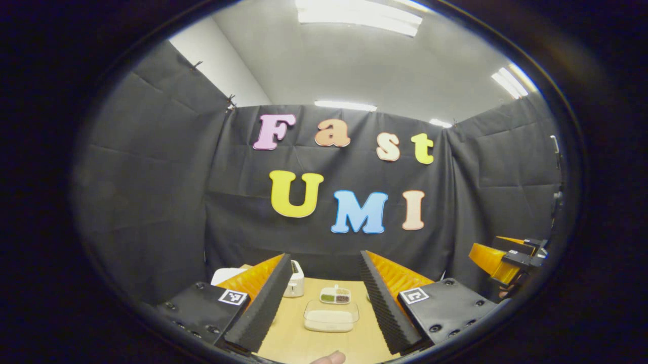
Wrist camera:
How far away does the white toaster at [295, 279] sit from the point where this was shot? 68 centimetres.
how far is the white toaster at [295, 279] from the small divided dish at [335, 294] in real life 27 centimetres.
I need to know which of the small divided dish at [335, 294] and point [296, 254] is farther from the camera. Point [296, 254].
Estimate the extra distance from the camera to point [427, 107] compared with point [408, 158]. 149 centimetres.
